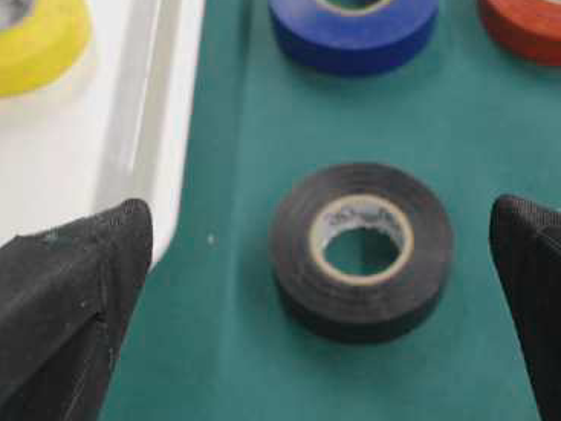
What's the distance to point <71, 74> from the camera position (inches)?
16.4 in

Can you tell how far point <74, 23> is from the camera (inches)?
16.2 in

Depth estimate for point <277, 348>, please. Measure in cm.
35.0 cm

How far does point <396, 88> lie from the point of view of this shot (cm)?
40.8 cm

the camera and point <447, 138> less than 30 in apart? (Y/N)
Y

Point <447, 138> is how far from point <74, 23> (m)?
0.164 m

